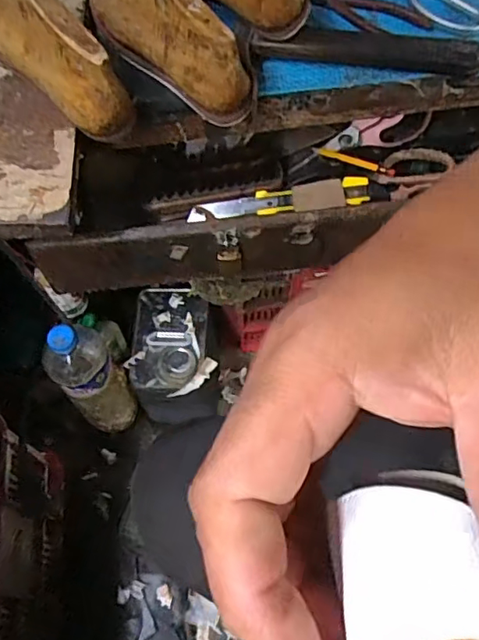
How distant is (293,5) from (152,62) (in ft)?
0.464

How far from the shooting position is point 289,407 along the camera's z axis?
0.140 metres

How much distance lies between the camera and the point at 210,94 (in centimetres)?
50.1

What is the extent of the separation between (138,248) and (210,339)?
18.10 inches

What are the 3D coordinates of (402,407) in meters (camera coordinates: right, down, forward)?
(0.040, 0.022, 0.143)

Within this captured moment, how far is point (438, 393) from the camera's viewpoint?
0.467 ft

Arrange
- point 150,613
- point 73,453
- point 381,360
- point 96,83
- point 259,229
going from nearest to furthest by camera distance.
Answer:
point 381,360 < point 96,83 < point 259,229 < point 150,613 < point 73,453

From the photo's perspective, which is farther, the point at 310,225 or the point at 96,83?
the point at 310,225

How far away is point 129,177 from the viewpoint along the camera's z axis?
0.653 metres

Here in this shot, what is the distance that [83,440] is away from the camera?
0.953 metres

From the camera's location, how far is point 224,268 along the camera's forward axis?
23.39 inches

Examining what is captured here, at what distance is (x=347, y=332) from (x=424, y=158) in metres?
0.557

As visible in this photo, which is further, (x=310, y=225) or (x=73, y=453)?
(x=73, y=453)

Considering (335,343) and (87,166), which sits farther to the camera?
(87,166)

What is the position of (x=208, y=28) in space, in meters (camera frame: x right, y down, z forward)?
(-0.026, -0.246, 0.464)

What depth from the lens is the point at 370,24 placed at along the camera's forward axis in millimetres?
583

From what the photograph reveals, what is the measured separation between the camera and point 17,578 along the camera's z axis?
0.790 m

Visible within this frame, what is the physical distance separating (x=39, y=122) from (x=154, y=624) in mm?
693

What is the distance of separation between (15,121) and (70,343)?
0.810 ft

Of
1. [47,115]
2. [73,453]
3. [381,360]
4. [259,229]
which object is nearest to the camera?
[381,360]

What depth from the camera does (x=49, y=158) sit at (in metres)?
0.475

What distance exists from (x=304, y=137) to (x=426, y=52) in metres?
0.168

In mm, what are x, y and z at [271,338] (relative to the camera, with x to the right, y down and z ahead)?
(8, 5, 152)
